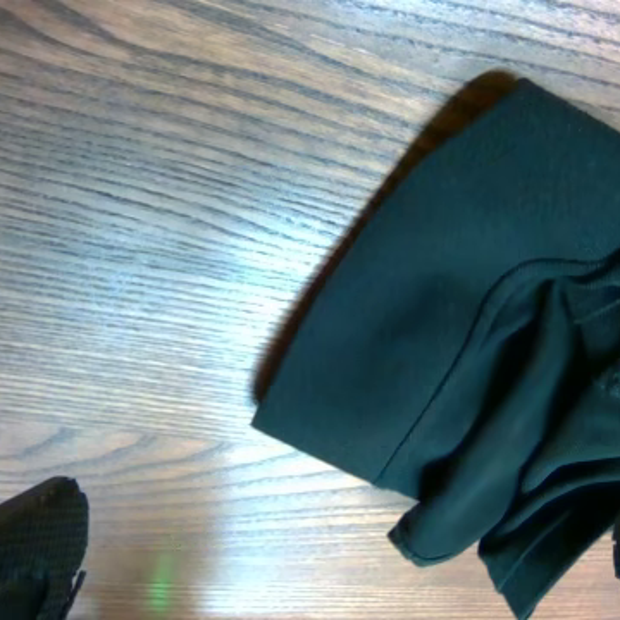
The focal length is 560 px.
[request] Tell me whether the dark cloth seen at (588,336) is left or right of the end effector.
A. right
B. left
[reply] A.
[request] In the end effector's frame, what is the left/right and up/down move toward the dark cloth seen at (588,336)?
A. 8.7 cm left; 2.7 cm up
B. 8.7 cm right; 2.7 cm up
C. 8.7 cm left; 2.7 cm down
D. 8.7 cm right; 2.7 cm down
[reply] D.
